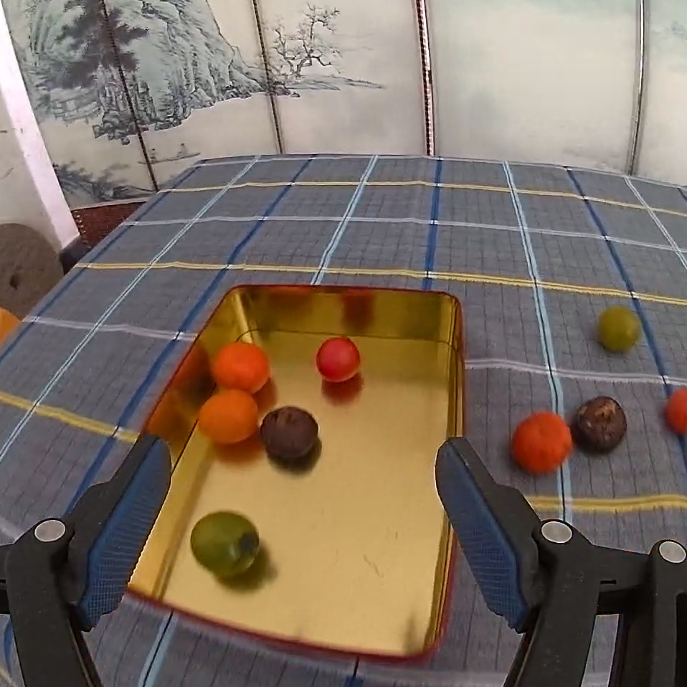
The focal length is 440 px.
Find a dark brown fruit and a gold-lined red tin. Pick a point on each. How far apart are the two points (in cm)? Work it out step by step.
Dark brown fruit: pixel (290, 432), depth ≈ 26.3 cm
Gold-lined red tin: pixel (395, 460), depth ≈ 26.1 cm
Offset across the image ≈ 6.8 cm
Depth offset = 26.3 - 26.1 = 0.2 cm
Straight-line distance = sqrt(offset across the image^2 + depth offset^2) = sqrt(6.8^2 + 0.2^2) = 6.8 cm
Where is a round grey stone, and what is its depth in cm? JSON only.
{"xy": [7, 271], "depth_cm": 138.0}
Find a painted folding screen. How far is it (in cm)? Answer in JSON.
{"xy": [371, 18], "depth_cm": 81.1}
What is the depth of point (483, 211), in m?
0.486
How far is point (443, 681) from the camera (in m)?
0.152
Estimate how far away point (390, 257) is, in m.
0.431
